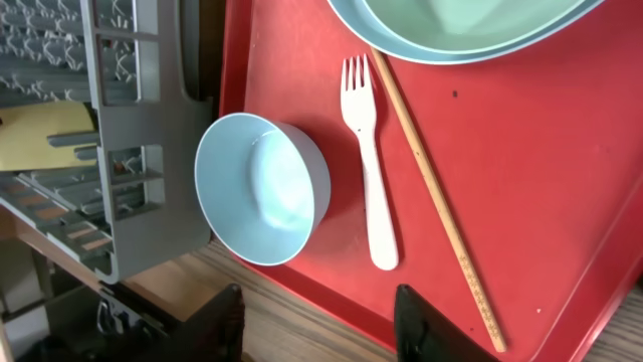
**Measure the spot at pixel (192,138) to the spot at pixel (193,129), straight line. Use mm.**
Approximately 9 mm

**Distance of the spot at pixel (205,83) relative to the spot at pixel (512,331)? Use mm.**
Approximately 318 mm

**What's the distance to the spot at pixel (641,80) from the camera position? Use mm.**
Approximately 158 mm

**Give the depth of the spot at pixel (166,41) relative to the camera. Use mm.**
Approximately 259 mm

